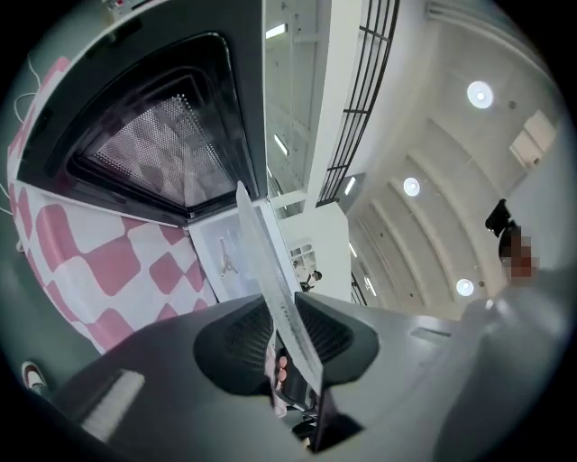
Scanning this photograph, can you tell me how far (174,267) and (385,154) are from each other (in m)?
4.961

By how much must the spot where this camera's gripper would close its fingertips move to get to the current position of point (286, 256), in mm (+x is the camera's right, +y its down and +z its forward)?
(-7, 21, 260)

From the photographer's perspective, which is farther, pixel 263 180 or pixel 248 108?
pixel 263 180

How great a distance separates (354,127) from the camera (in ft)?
7.855

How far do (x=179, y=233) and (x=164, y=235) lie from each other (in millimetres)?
62

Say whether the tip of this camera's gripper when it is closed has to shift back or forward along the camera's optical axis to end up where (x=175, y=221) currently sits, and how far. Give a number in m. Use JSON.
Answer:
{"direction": "forward", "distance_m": 0.141}

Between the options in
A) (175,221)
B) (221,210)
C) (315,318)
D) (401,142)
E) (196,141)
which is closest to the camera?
(315,318)

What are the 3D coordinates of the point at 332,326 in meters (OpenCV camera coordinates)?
(0.029, 0.060, 0.072)

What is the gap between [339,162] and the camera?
3.303m

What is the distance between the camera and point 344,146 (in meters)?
2.838

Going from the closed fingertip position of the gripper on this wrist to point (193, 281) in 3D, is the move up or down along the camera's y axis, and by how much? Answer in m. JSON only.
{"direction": "down", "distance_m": 0.075}

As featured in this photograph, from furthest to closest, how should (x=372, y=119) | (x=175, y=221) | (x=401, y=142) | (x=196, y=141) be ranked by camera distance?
(x=401, y=142) > (x=372, y=119) > (x=175, y=221) > (x=196, y=141)

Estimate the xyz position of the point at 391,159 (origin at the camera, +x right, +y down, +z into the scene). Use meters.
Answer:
(3.311, -2.212, 3.343)

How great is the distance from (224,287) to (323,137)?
2.876 meters

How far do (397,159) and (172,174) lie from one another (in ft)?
17.648

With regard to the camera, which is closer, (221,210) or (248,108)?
(248,108)

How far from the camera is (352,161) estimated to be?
3.435 m

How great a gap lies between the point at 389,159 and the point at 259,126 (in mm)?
5041

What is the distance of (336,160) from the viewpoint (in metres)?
3.197

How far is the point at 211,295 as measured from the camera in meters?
0.340

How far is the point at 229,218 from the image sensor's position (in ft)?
1.152

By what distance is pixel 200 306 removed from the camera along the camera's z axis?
27.2 centimetres

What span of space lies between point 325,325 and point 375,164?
5.026 metres

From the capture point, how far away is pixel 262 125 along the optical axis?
125mm

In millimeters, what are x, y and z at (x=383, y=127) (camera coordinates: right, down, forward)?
(2442, -2556, 2484)

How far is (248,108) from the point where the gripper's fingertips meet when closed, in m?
0.172
